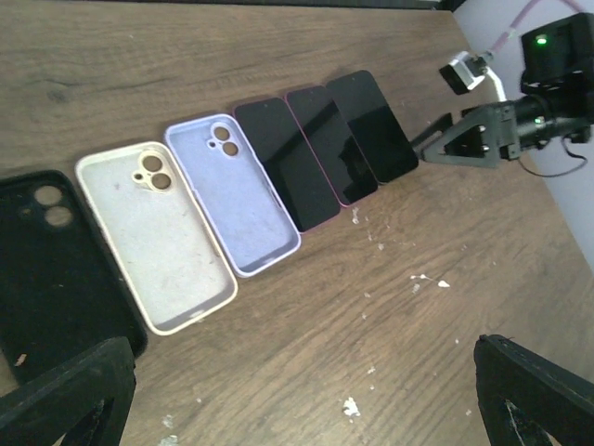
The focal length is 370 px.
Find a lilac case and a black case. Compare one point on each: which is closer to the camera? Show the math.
Lilac case: pixel (233, 196), depth ~ 34.0 cm
Black case: pixel (51, 269), depth ~ 24.9 cm
Comparison: 24.9 < 34.0
Closer: black case
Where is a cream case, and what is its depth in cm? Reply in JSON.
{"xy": [153, 238], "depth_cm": 29.1}
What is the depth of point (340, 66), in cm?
48.8
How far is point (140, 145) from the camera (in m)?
0.303
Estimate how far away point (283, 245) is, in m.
0.349
